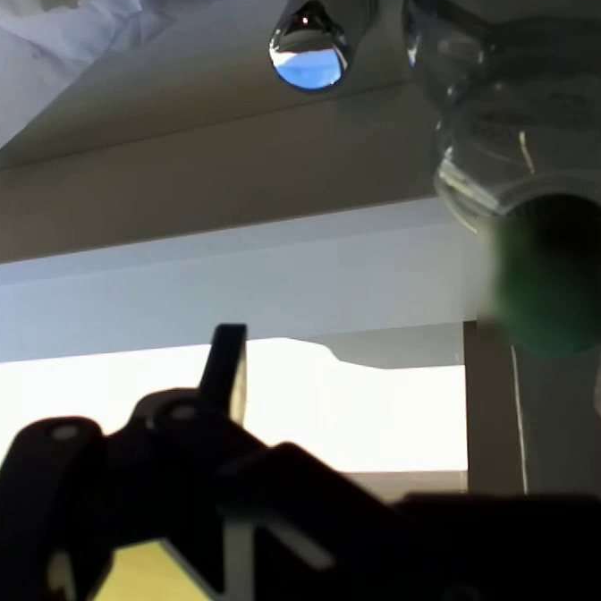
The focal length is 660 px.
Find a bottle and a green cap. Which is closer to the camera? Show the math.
Bottle: pixel (527, 38), depth ≈ 19.3 cm
Green cap: pixel (554, 231), depth ≈ 15.7 cm
Comparison: 15.7 < 19.3
Closer to the camera: green cap
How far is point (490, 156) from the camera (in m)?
0.179
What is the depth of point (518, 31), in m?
0.195
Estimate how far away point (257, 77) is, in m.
0.386
